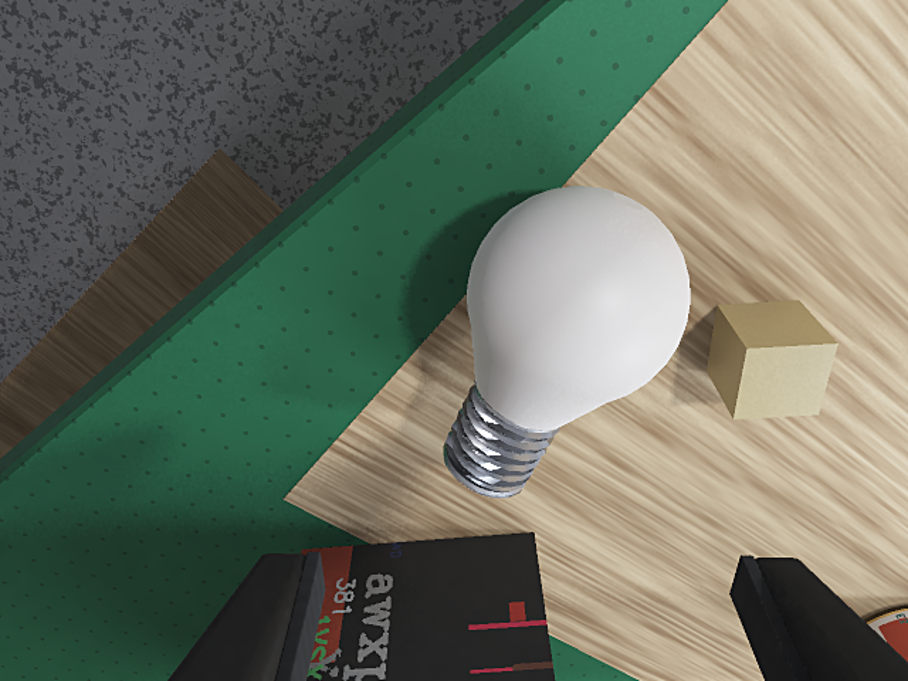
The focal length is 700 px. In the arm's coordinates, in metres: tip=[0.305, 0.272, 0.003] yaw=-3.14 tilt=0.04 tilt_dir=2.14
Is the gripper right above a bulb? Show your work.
Bulb: at (561, 325)
Spot straight below the gripper: (501, 353)
Error right in the image: about 0.012 m
Error up in the image: about 0.011 m
Image right, in the arm's axes = (cos(yaw), sin(yaw)) = (cos(-3.14), sin(-3.14)) = (-1.000, -0.002)
Image up, in the arm's axes = (-sin(yaw), cos(yaw)) = (0.002, -1.000)
Move = error right * image right + error up * image up = 0.012 * (-1.000, -0.002) + 0.011 * (0.002, -1.000) = (-0.012, -0.011) m
Goal = tip + move = (0.305, 0.272) + (-0.012, -0.011) = (0.293, 0.261) m
Length of the move = sqrt((-0.012)^2 + (-0.011)^2) = 0.016 m
Lined up (within 0.02 m)? 0.016 < 0.02, so yes
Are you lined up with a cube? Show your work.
Cube: at (769, 359)
Spot straight below the gripper: (501, 353)
Error right in the image: about 0.072 m
Error up in the image: about -0.015 m
Image right, in the arm's axes = (cos(yaw), sin(yaw)) = (cos(-3.14), sin(-3.14)) = (-1.000, -0.002)
Image up, in the arm's axes = (-sin(yaw), cos(yaw)) = (0.002, -1.000)
Move = error right * image right + error up * image up = 0.072 * (-1.000, -0.002) + (-0.015) * (0.002, -1.000) = (-0.072, 0.015) m
Goal = tip + move = (0.305, 0.272) + (-0.072, 0.015) = (0.233, 0.287) m
Length of the move = sqrt((-0.072)^2 + 0.015^2) = 0.074 m
Lined up (within 0.02 m)? 0.074 >= 0.02, so no
